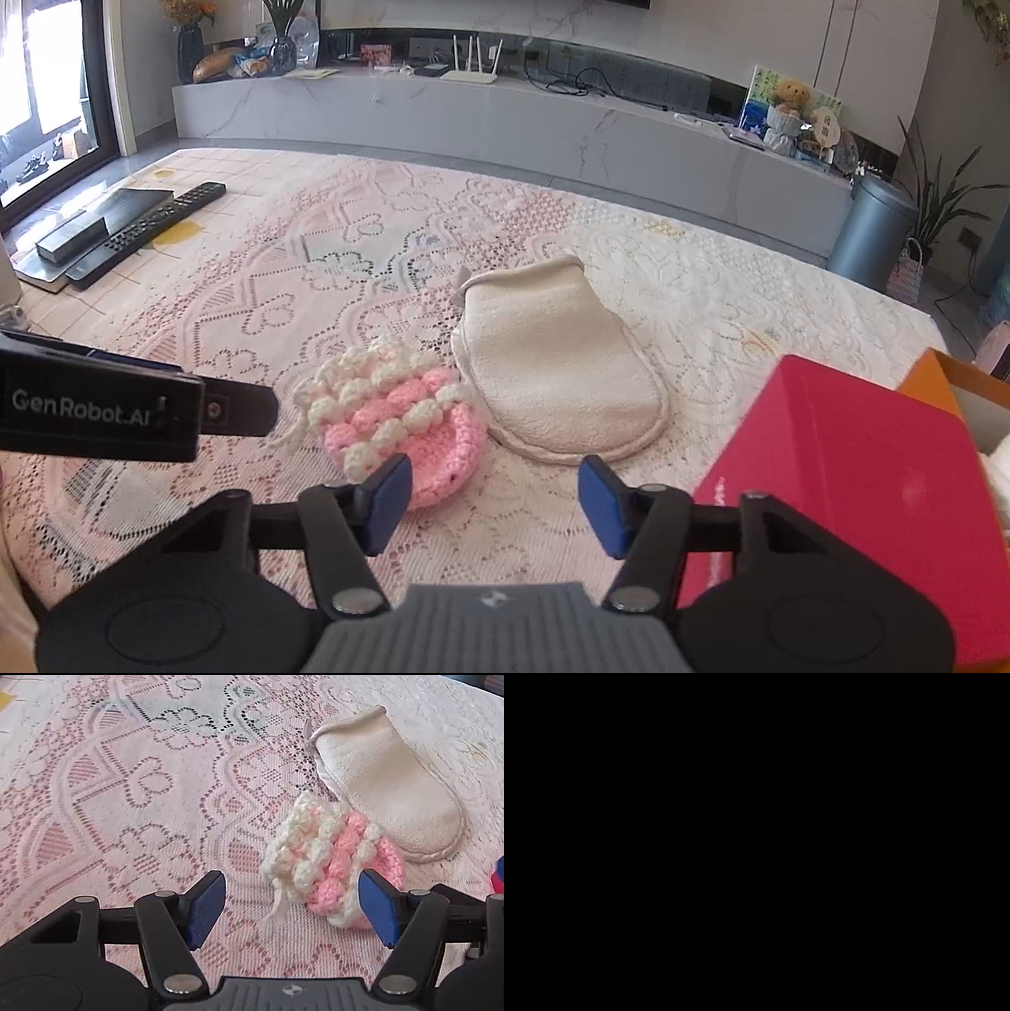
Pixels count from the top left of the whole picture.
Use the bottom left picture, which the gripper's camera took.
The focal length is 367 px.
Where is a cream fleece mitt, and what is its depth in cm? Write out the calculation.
Location: (387, 787)
Opposite edges: (336, 723), (446, 857)
Span in the image = √((446 - 336)² + (857 - 723)²) = 173 px
True span ≈ 15.0 cm
Distance from the camera = focal length · true span / span in the image = 367 · 15.0 / 173 = 31.8 cm
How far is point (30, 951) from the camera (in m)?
0.059
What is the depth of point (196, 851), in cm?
23.2
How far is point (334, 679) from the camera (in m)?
0.435
